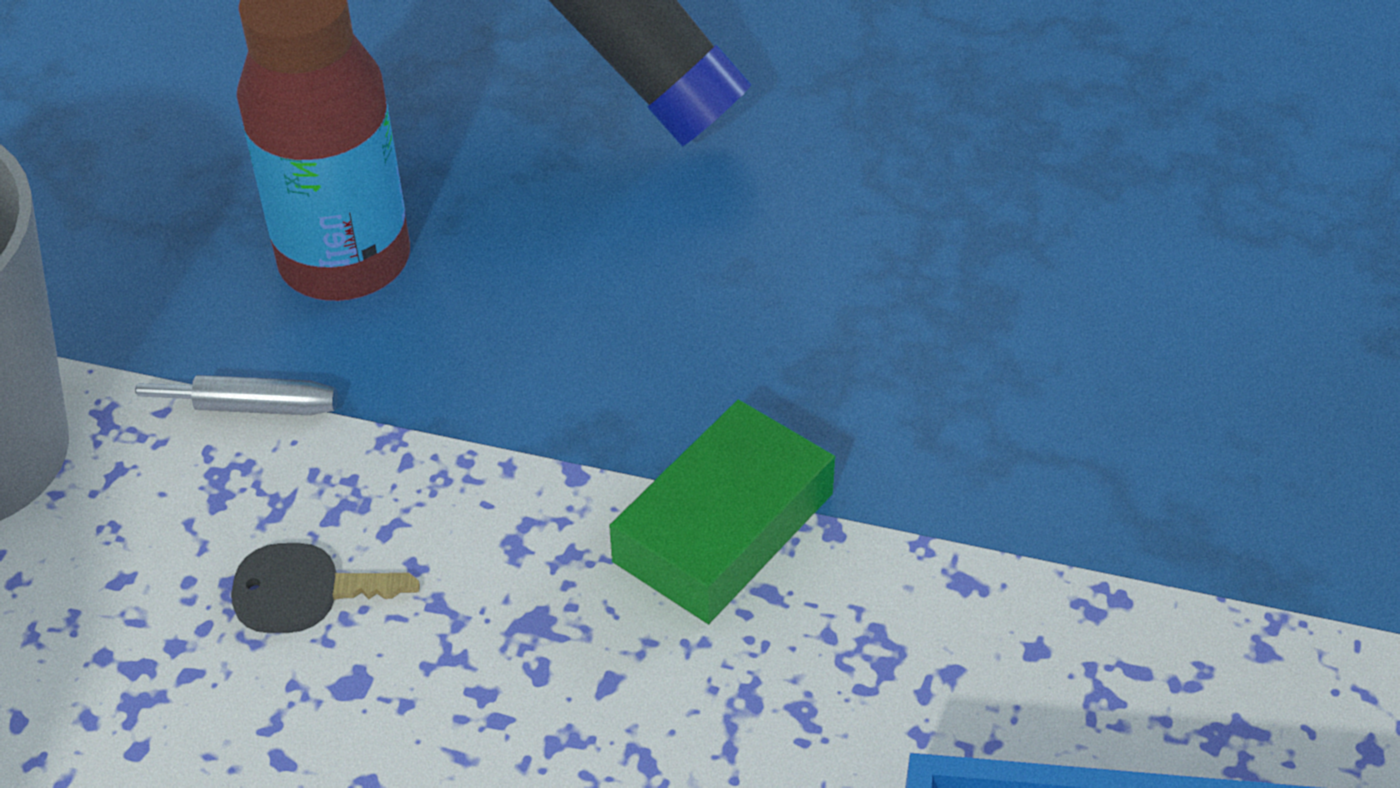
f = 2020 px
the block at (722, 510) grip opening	3.8 centimetres.
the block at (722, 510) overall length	5.9 centimetres.
